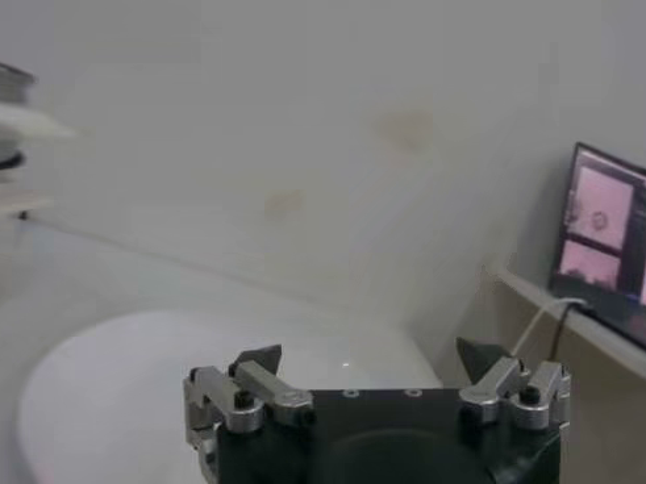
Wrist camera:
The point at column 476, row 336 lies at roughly 31.0 in from the camera.
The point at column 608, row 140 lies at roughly 28.6 in from the camera.
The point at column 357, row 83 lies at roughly 26.4 in from the camera.
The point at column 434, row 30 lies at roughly 26.0 in from the camera.
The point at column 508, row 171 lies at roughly 28.5 in from the camera.
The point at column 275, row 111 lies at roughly 26.4 in from the camera.
